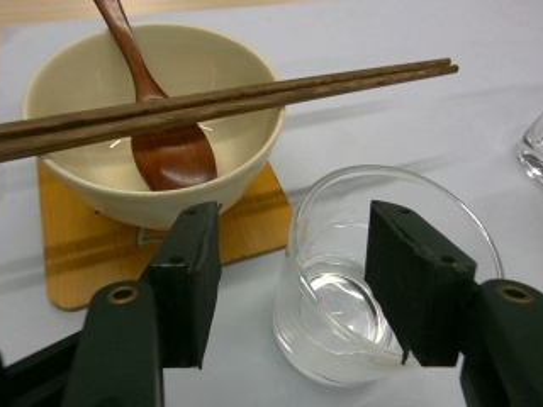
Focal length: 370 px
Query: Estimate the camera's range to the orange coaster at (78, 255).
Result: 0.194 m
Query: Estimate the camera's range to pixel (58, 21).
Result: 0.341 m
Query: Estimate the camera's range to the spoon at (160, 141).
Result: 0.198 m
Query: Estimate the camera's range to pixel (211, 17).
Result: 0.342 m
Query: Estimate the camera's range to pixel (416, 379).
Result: 0.184 m
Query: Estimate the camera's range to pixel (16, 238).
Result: 0.198 m
